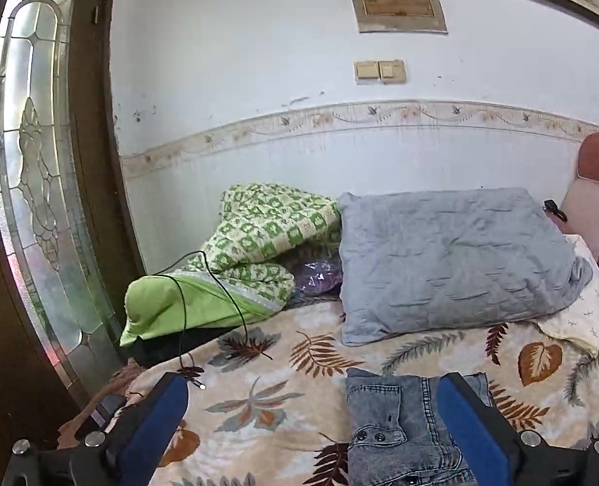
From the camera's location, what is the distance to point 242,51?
37.78 inches

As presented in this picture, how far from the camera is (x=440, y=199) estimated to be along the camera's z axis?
72.9 centimetres

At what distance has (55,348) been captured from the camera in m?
0.67

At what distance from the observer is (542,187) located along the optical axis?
88.3 centimetres

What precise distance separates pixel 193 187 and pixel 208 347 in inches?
28.52

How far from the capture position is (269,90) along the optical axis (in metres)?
0.99

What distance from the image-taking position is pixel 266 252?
0.76m

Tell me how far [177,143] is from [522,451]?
1273 millimetres

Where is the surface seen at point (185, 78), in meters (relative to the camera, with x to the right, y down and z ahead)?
(-0.454, -0.678, 1.019)

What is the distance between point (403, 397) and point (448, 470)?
15.2 centimetres

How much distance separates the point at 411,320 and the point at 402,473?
0.39 metres

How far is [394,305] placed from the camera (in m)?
0.61

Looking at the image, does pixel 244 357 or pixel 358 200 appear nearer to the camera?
pixel 244 357

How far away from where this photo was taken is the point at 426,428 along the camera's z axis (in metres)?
0.32

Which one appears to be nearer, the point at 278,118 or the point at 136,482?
the point at 136,482

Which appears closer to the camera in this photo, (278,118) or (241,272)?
(241,272)

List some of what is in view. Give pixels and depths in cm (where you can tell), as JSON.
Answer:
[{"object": "grey-blue denim pants", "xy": [402, 437], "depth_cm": 30.9}, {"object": "green checked quilt", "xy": [242, 256], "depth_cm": 72.9}, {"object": "leaf-patterned bed cover", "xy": [262, 442], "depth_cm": 37.6}, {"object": "grey-blue pillow", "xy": [453, 260], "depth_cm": 61.9}, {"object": "black cable", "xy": [226, 292]}]

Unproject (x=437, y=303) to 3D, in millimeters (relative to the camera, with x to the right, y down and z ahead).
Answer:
(295, 122, 585)
